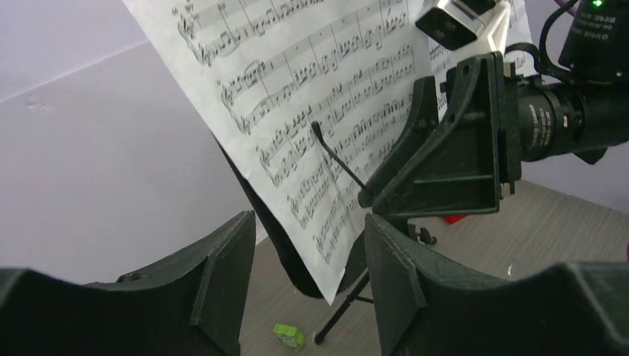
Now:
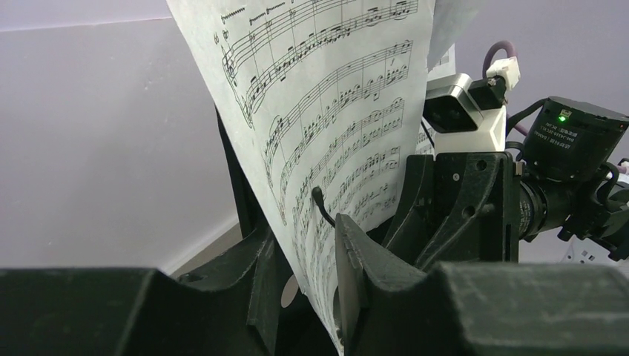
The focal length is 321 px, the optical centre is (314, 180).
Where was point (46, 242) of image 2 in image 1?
[189, 194]
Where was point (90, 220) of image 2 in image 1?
[216, 177]
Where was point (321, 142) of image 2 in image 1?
[311, 96]
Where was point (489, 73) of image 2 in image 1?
out of view
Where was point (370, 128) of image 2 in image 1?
[376, 75]
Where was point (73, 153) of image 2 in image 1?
[197, 126]
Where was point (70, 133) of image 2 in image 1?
[192, 110]
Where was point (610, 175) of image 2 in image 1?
out of view
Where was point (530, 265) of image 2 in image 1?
on the gripper
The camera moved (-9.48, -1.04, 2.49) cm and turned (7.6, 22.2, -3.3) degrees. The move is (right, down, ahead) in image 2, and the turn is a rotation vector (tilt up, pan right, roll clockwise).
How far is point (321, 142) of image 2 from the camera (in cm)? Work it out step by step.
In image 1: (311, 96)
Lens distortion: small
With the camera's turn undone = (311, 96) rotated by (-7.6, -22.2, 3.3) degrees = (185, 132)
Disparity in x = 185 − 321 = -136 px
Pixels from centre = 185 − 314 = -129 px
Depth = (focal length × move right − pixels from centre × move ahead) ÷ disparity = (321 × (-9.48) − (-129) × 2.49) ÷ (-136) = (-3043.08 − (-321.21)) ÷ (-136) = -2721.87 ÷ (-136) = 20.0 cm
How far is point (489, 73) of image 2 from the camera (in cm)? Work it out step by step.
In image 1: out of view, so can't triangulate
Depth ≈ 23.1 cm
